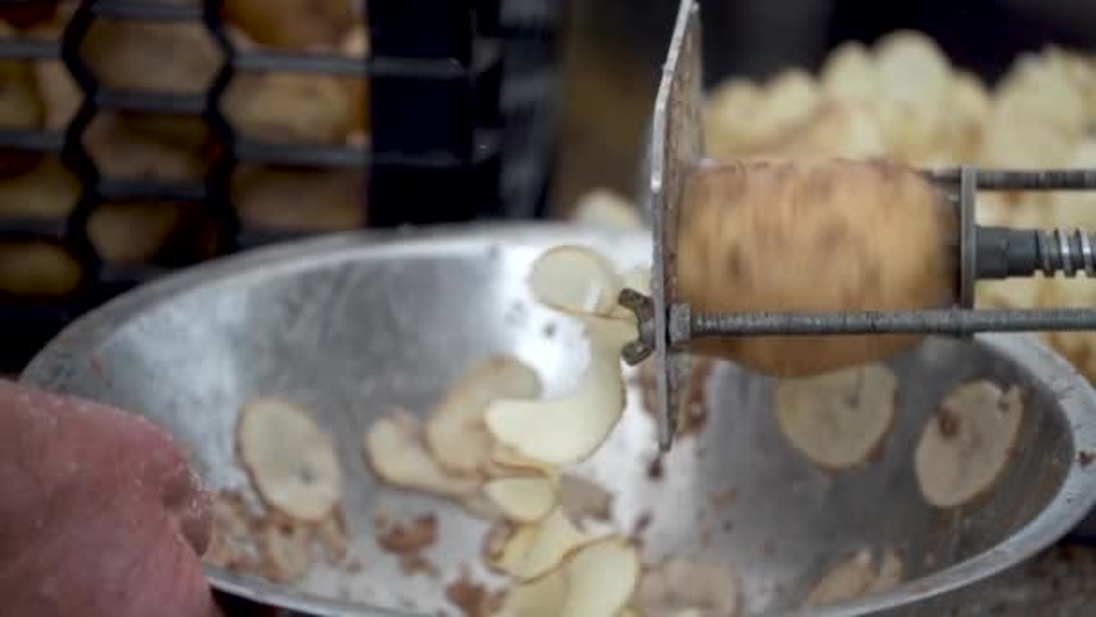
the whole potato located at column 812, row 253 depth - 85.0cm.
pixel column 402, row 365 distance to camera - 103.7cm.
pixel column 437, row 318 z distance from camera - 104.6cm.
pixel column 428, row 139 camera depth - 111.5cm.
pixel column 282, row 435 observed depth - 100.8cm.
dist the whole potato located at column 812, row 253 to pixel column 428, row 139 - 30.0cm.
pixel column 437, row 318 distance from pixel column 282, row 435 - 7.9cm.
